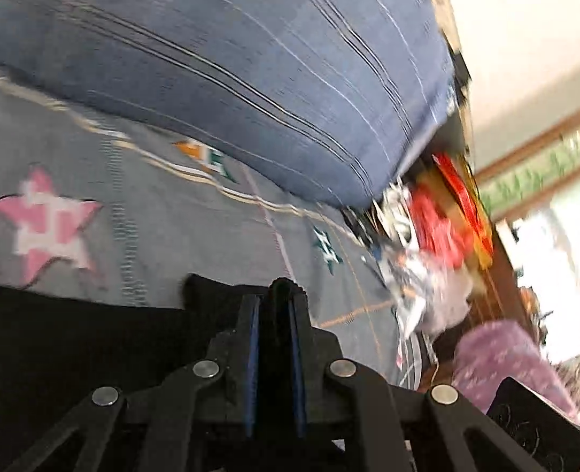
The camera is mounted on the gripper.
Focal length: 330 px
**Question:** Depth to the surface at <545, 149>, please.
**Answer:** 121.7 cm.

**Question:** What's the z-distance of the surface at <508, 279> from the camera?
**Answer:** 116.1 cm.

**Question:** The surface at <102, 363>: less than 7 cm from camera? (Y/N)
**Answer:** N.

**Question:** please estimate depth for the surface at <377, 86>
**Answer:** 50.1 cm.

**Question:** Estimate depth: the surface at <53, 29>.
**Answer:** 17.7 cm.

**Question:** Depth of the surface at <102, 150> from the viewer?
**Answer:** 25.9 cm.

